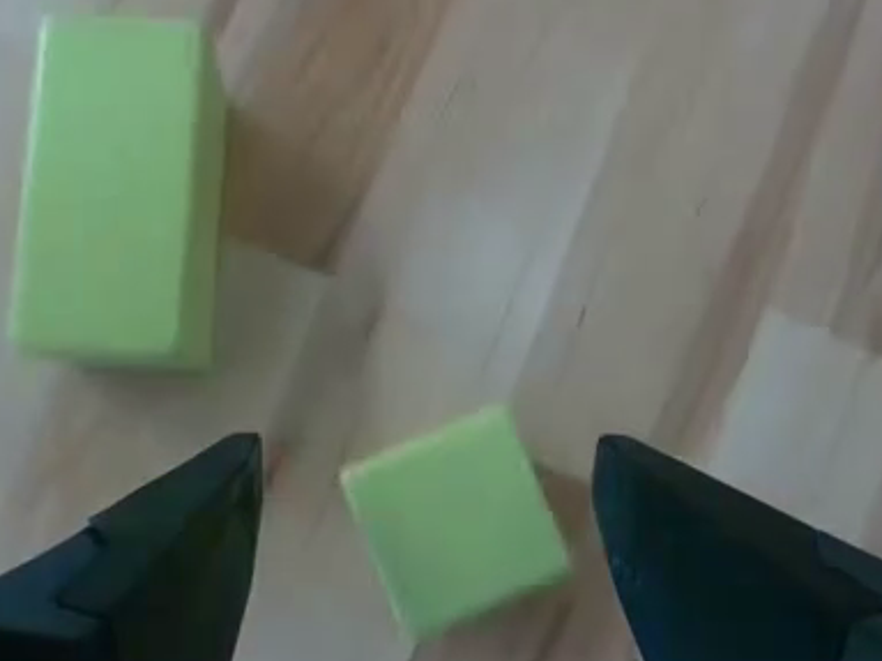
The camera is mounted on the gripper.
- If the robot exchanged the positions of the bar and the cube seen at (452, 519), would the cube seen at (452, 519) appear on the right or left of the bar?
- Left
- Trimming the image upward from its lower edge, which of the bar or the cube seen at (452, 519) is the last to be trimmed off?
- The bar
- If a text caption were centered exactly between the bar and the cube seen at (452, 519), on which side of the caption would the cube seen at (452, 519) be: left or right?
- Right
- Going from the top of the image toward the bottom, which do you get to later: the cube seen at (452, 519) or the bar?
- The cube
